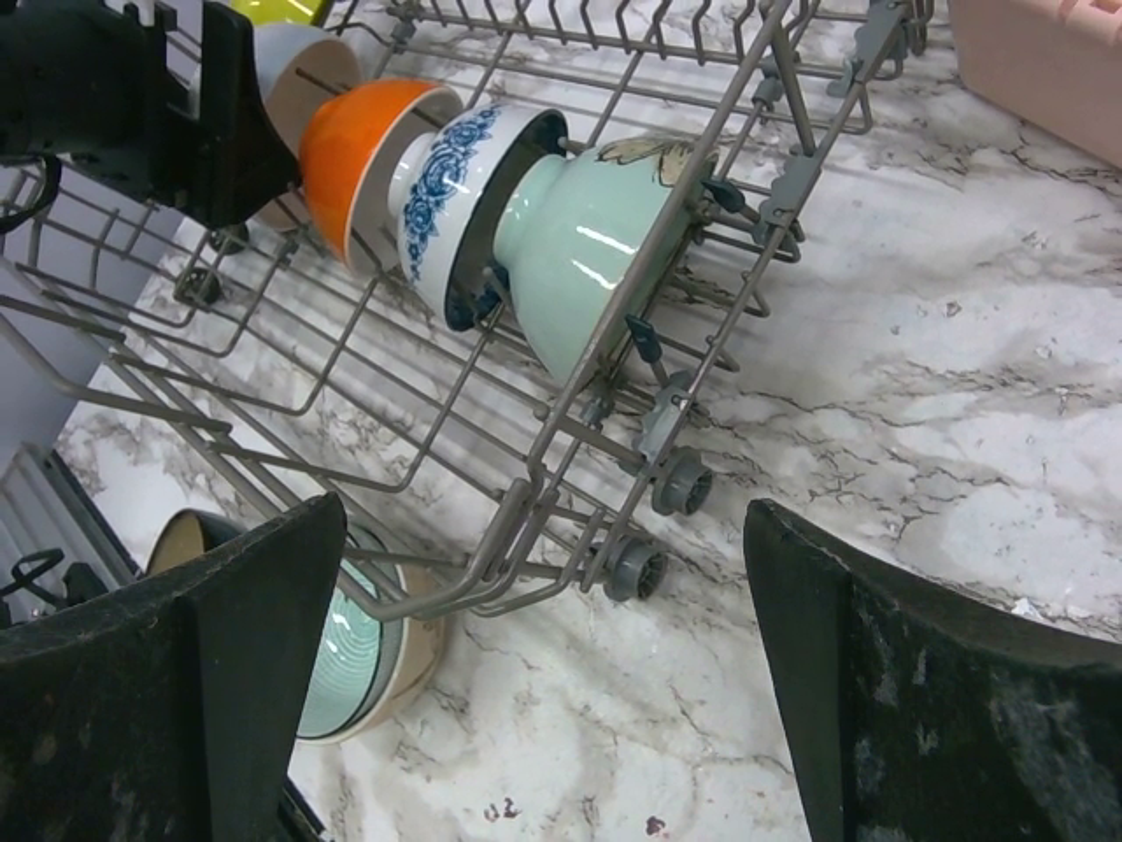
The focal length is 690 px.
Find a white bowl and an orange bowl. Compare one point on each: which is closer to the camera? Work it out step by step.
White bowl: at (458, 174), depth ≈ 29.8 cm
Orange bowl: at (360, 132), depth ≈ 34.6 cm
Depths: 29.8 < 34.6
Answer: white bowl
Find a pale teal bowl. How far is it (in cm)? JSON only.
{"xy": [579, 218], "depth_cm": 25.9}
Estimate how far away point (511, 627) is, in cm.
38.0
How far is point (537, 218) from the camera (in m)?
0.27
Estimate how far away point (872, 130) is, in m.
0.36
